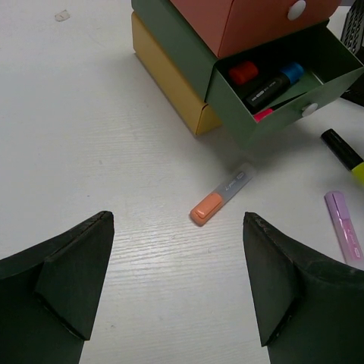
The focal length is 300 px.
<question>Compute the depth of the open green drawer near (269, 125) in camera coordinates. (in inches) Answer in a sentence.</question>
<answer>The camera sees the open green drawer near (269, 125) at a depth of 13.1 inches.</answer>
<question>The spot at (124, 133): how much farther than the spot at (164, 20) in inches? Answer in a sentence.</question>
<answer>Behind the spot at (164, 20), at a greater camera distance, sits the spot at (124, 133), by 2.7 inches.</answer>
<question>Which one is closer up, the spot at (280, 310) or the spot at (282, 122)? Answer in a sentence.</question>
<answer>From the camera's viewpoint, the closer of the spot at (280, 310) and the spot at (282, 122) is the spot at (280, 310).</answer>
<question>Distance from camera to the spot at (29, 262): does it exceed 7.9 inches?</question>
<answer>no</answer>
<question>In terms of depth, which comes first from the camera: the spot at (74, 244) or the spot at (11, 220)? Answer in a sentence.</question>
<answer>From the camera's viewpoint, the closer of the spot at (74, 244) and the spot at (11, 220) is the spot at (74, 244).</answer>
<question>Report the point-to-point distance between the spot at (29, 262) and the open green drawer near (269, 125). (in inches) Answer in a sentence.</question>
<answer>Going straight from the spot at (29, 262) to the open green drawer near (269, 125) covers 11.8 inches.</answer>
